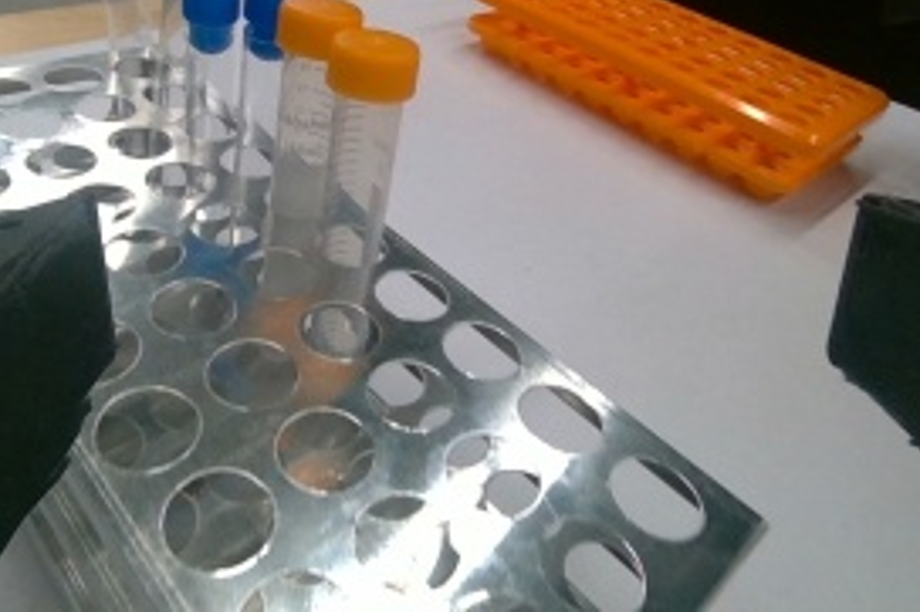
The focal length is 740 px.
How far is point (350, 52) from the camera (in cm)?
16.3
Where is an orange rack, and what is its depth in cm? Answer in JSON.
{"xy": [749, 109], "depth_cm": 38.9}
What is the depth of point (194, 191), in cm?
20.3
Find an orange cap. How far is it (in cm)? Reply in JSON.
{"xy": [373, 59], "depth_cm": 16.2}
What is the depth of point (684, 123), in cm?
42.1
